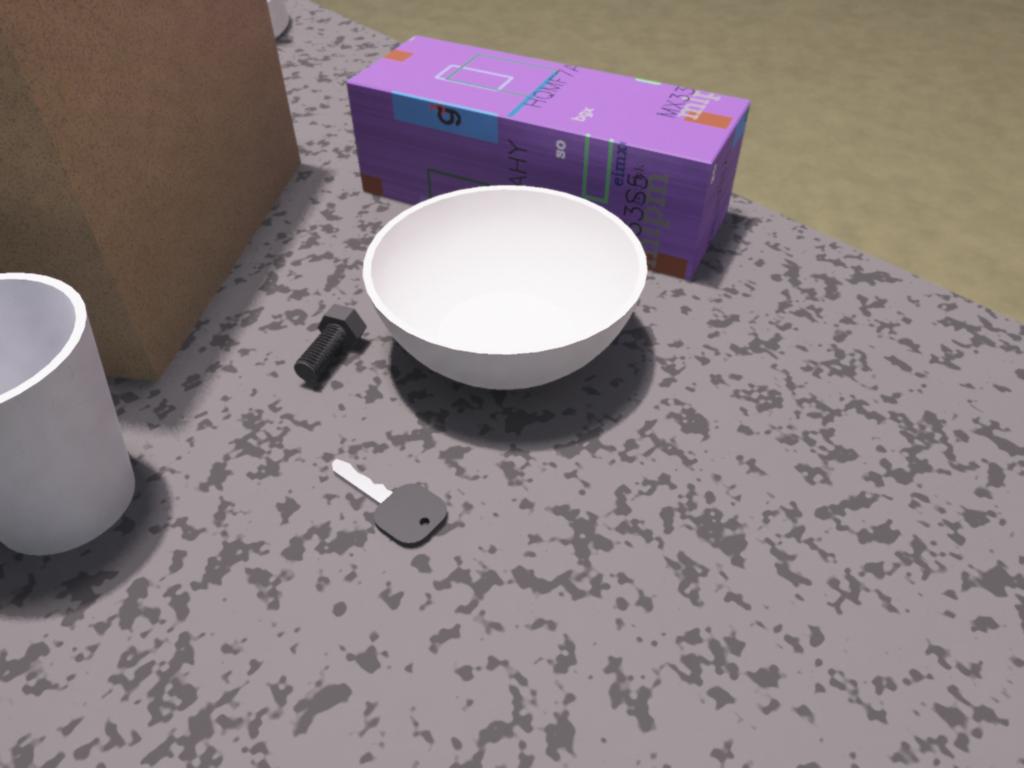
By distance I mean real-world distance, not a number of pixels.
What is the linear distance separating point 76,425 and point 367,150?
0.249 meters

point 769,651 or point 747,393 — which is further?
point 747,393

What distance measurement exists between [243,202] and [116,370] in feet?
0.393

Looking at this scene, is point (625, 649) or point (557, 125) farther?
point (557, 125)

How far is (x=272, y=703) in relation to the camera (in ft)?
0.841

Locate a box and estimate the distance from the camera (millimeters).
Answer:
[551,140], 397 millimeters

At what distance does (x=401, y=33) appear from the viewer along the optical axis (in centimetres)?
241.6

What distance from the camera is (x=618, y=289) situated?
0.364m

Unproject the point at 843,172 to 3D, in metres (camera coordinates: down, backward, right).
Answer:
(-0.482, -1.811, 0.755)

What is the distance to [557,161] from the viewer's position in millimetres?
404

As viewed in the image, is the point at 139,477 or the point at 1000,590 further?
the point at 139,477

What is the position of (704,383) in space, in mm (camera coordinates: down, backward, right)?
(0, -360, 87)

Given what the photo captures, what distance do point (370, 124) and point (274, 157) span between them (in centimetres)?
6.5

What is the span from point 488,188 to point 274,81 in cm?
16.1

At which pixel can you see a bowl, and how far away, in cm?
[505,283], 40.1 cm

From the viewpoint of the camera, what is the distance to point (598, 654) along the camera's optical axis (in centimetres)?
26.8

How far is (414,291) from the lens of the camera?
14.92 inches

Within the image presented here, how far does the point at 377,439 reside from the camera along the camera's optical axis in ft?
1.106

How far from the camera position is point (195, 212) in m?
0.382
